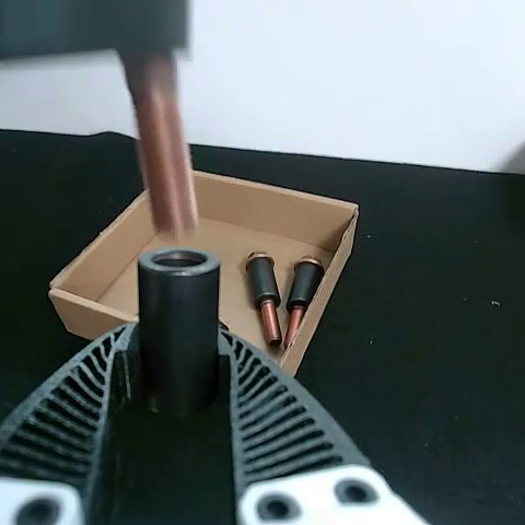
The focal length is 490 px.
the black sleeve distance from lens: 111 mm
max dimension of the black sleeve: 42 mm
width of the black sleeve: 19 mm
